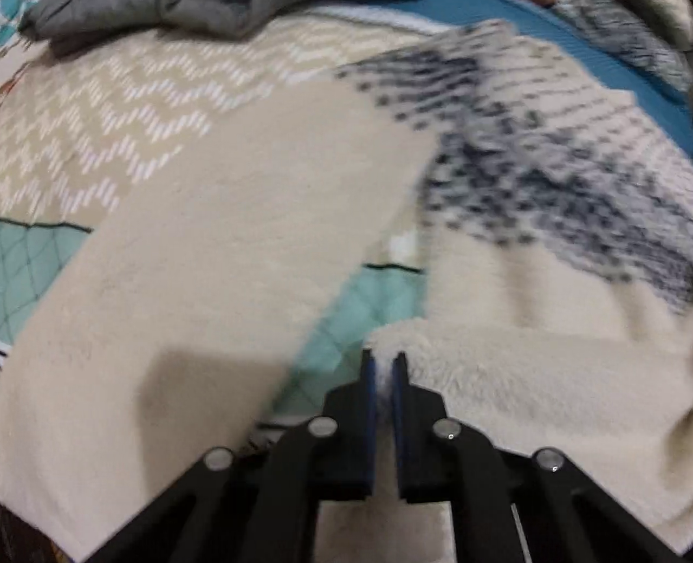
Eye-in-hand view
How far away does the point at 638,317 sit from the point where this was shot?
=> approximately 15.9 cm
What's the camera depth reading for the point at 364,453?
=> approximately 7.3 cm
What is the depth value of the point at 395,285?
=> approximately 16.4 cm
